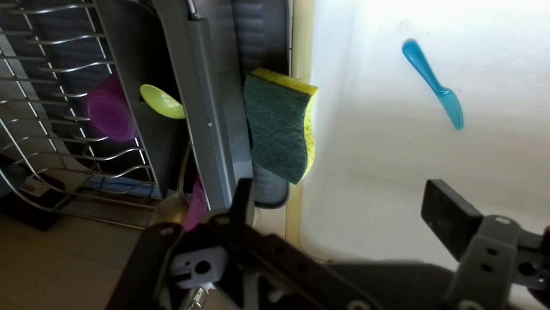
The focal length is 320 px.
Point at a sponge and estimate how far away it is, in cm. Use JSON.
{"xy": [279, 125], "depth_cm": 31.9}
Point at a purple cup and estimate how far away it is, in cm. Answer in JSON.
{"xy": [109, 109], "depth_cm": 28.6}
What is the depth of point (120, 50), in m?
0.230
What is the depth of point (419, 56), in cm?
47.3
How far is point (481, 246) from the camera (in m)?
0.093
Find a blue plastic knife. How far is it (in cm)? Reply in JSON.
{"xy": [436, 86], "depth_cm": 49.1}
